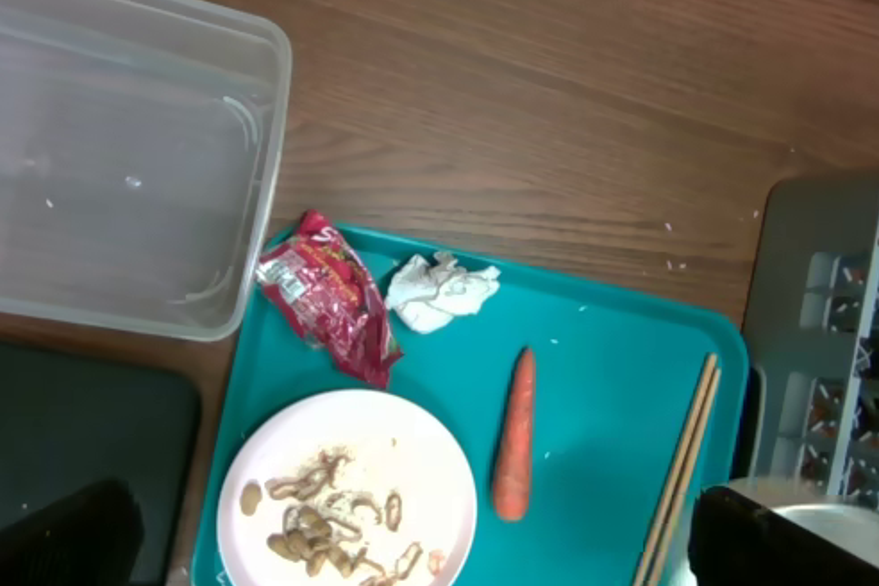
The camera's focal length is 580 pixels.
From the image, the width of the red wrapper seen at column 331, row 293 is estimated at 7 cm.
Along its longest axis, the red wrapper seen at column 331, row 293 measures 12 cm.
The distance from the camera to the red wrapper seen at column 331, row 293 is 41 cm.
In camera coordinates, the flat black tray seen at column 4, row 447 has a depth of 39 cm.
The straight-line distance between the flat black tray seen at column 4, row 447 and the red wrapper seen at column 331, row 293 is 24 cm.
